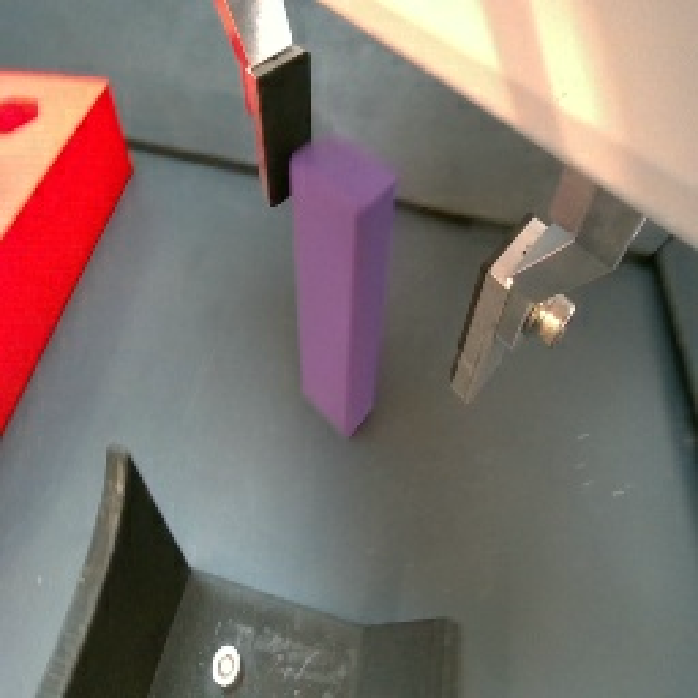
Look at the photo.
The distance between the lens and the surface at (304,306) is 18.0 centimeters.
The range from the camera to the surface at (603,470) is 20.3 centimeters.
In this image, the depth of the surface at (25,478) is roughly 19.4 centimeters.
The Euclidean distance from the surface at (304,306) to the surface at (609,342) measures 18.2 centimeters.
